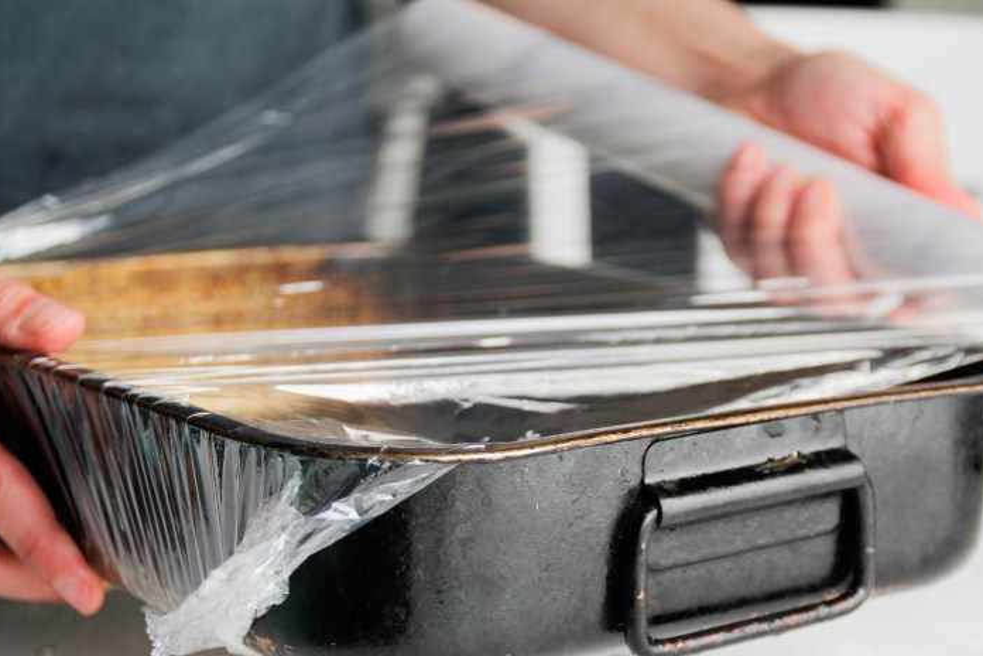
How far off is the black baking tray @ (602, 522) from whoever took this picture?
The camera is 28.1 in from the black baking tray @ (602, 522).
